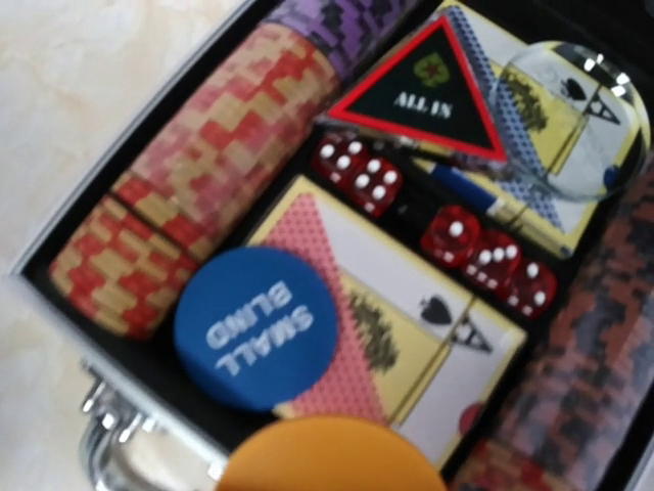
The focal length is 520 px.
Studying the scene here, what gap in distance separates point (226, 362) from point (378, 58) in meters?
0.117

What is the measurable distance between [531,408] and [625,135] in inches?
4.14

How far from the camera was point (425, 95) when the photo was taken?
169mm

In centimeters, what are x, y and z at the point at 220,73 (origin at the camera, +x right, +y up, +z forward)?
(-3.3, 5.6, 16.2)

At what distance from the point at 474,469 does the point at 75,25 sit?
238mm

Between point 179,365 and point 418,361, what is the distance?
7.2 cm

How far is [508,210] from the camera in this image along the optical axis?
172 millimetres

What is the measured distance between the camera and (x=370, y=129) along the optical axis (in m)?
0.166

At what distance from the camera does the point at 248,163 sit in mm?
157

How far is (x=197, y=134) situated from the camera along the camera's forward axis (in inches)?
6.00

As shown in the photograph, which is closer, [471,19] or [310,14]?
[310,14]

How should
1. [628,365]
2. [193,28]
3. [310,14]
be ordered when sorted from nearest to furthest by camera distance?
[628,365] < [310,14] < [193,28]

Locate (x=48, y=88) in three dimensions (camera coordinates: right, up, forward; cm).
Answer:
(-11.7, 6.8, 20.4)

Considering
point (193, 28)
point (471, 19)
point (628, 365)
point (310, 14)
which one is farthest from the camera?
point (193, 28)

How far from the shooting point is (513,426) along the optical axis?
0.144m

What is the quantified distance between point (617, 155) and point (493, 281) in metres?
0.066

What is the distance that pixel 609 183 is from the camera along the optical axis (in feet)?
0.551

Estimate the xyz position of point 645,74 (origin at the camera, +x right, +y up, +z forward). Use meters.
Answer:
(0.123, 0.065, 0.174)

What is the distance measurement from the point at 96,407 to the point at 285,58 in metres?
0.124

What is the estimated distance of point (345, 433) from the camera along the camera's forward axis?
9.5cm

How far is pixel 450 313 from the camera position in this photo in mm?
160

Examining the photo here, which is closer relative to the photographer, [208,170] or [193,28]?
[208,170]

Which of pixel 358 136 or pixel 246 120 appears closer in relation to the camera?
pixel 246 120
